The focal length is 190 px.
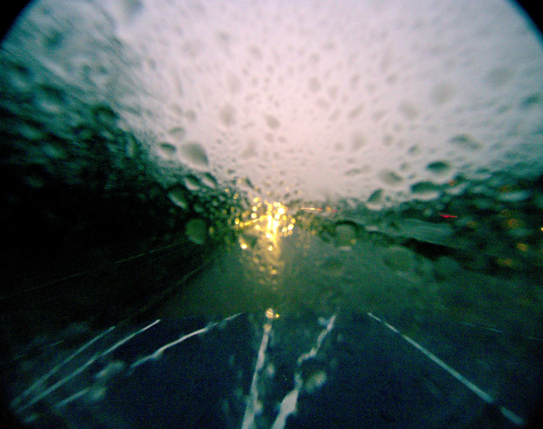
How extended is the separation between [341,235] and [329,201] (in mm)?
64573

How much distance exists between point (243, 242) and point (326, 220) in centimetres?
2059

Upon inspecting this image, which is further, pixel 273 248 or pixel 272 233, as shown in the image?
pixel 273 248

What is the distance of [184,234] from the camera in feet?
53.3

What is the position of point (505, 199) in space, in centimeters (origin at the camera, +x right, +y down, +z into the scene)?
(3789, -279, 3101)

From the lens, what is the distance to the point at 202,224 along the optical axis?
24420mm

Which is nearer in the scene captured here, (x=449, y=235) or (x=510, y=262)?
(x=510, y=262)

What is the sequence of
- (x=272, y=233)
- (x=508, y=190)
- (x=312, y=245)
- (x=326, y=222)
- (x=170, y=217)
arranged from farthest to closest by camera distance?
(x=508, y=190), (x=326, y=222), (x=170, y=217), (x=312, y=245), (x=272, y=233)

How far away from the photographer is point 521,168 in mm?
36720

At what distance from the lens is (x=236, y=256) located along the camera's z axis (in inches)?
308

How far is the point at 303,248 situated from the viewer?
380 inches

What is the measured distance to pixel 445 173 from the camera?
175ft

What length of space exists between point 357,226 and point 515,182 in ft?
144

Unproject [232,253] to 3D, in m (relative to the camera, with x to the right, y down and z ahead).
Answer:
(-1.76, 1.62, 8.30)

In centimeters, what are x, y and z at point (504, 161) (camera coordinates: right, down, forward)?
(4692, -1121, 3861)

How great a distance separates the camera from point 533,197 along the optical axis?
2825cm

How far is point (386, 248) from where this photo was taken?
9.32 m

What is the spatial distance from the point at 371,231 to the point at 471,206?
37.8 m

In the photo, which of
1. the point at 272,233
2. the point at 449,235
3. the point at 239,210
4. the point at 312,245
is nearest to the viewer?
the point at 272,233

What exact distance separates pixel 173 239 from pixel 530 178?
54.0 m

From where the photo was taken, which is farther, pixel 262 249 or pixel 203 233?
pixel 203 233

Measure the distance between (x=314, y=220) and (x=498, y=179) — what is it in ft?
126

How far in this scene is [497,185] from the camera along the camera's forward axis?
3292 cm
